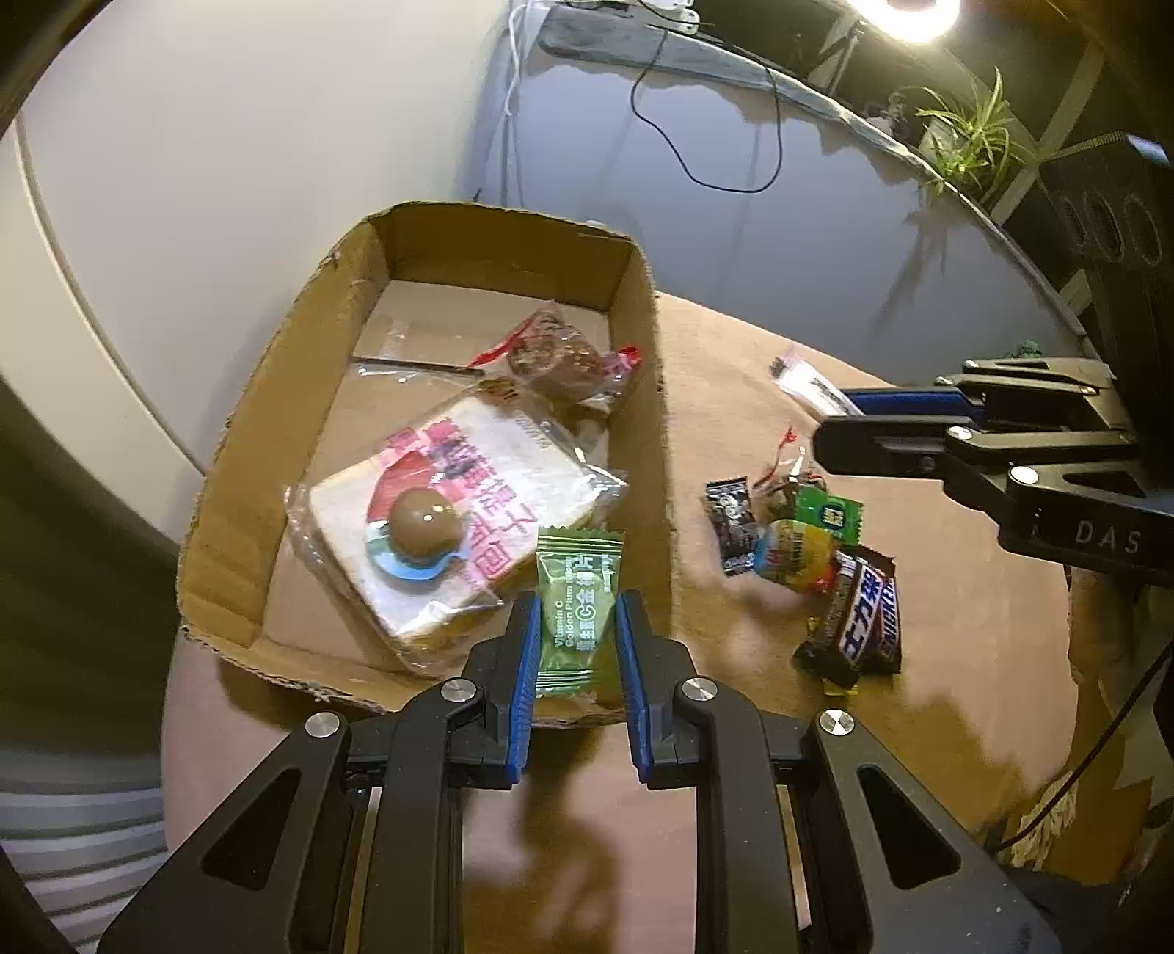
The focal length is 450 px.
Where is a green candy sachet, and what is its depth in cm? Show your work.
Position in the image: (578, 602)
Edges: (577, 697), (579, 527)
Size in the image = sqrt((579 - 577)^2 + (697 - 527)^2) = 170 px
True size ≈ 4.7 cm
Depth = focal length * true size / size in the image = 450 * 4.7 / 170 = 12.4 cm
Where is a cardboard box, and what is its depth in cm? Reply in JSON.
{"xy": [646, 312], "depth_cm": 21.5}
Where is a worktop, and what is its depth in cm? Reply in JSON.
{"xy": [734, 382], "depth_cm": 28.5}
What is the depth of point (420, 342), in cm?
23.8
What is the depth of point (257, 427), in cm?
14.9
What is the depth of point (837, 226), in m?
0.541
